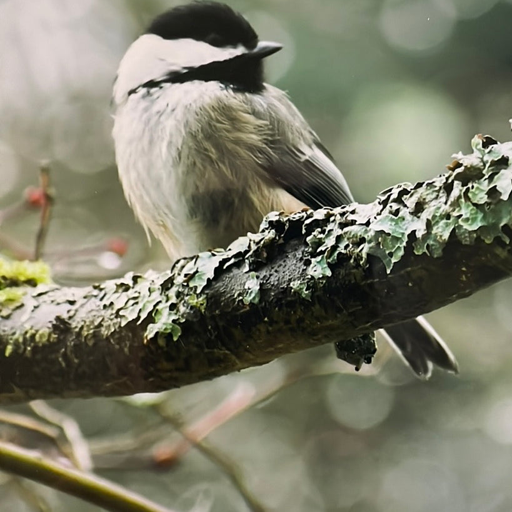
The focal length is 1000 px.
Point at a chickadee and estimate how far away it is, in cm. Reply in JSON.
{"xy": [224, 146], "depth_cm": 24.7}
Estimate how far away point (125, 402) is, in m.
0.245
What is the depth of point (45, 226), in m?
0.252
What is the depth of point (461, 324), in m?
0.235
